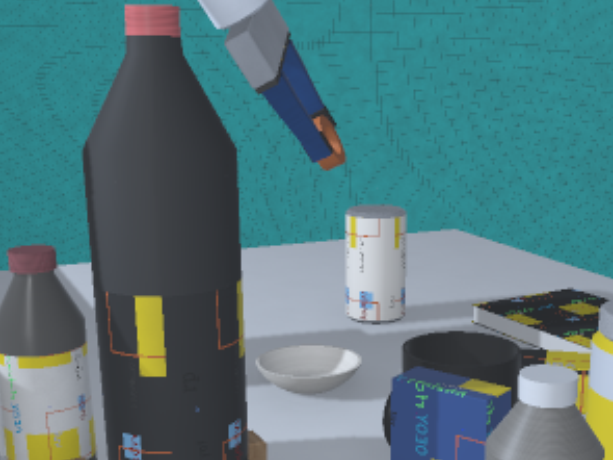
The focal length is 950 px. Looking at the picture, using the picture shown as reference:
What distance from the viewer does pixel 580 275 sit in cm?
124.9

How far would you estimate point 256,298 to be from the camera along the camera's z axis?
1154 mm

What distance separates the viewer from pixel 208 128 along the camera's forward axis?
55.1cm

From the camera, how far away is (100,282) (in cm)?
56.1

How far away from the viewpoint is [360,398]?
2.663 feet

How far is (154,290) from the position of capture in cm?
54.4

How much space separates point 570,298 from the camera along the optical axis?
1.054 meters

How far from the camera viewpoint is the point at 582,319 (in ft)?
3.183

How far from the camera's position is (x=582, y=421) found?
18.47 inches
